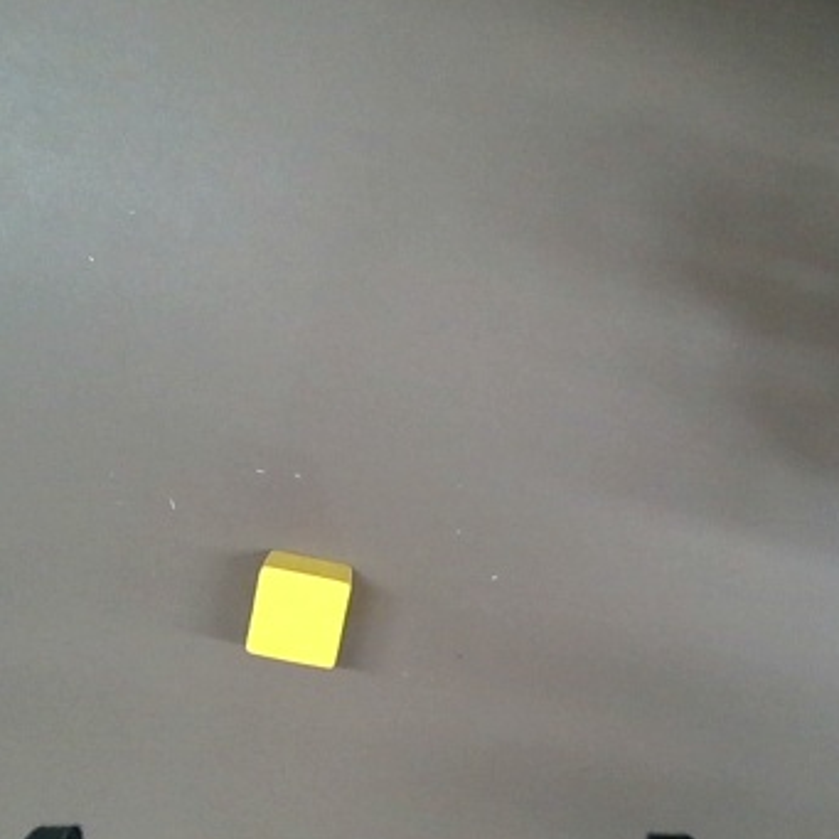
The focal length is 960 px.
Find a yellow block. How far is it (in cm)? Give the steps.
Position in the image: (301, 591)
Opposite edges: (290, 659), (309, 560)
Apparent size = √((309 - 290)² + (659 - 560)²) = 101 px
Real size ≈ 5.5 cm
Depth = focal length × real size / apparent size = 960 × 5.5 / 101 = 52.3 cm
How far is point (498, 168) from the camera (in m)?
0.532
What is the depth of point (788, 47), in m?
0.531
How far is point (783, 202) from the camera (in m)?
0.544
